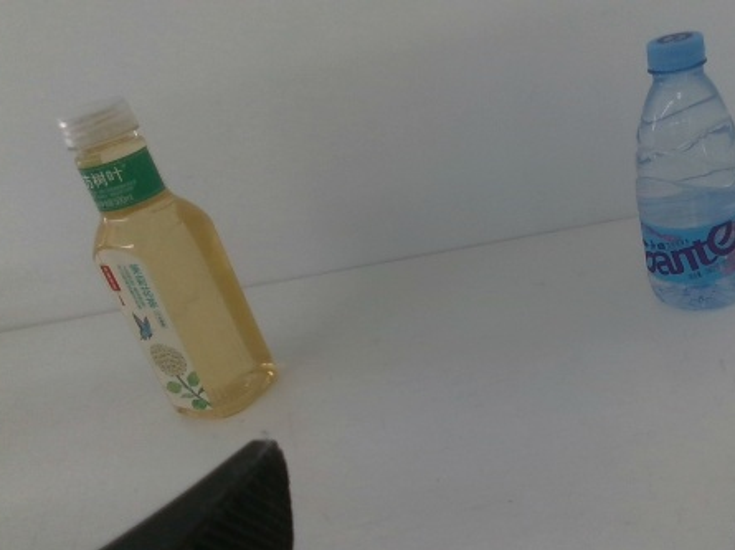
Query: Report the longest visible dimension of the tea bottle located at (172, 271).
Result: 20.1 centimetres
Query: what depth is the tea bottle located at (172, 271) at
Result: 44.4 centimetres
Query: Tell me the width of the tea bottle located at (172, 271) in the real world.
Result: 7.0 centimetres
